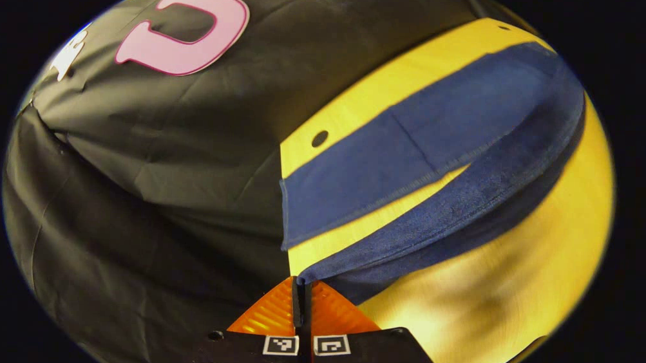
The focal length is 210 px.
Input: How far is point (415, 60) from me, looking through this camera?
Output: Somewhere near 43.7 centimetres.
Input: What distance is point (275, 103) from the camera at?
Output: Looks like 57.7 centimetres.
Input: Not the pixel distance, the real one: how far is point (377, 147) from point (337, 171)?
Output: It comes to 10.3 centimetres.
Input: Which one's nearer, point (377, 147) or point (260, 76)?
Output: The closer one is point (377, 147).
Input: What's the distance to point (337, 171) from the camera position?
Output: I'd estimate 43.3 centimetres.
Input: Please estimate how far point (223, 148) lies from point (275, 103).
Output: My estimate is 23.6 centimetres.
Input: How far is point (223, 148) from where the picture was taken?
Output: About 61.4 centimetres from the camera.
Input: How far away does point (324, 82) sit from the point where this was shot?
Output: 56.0 centimetres from the camera.
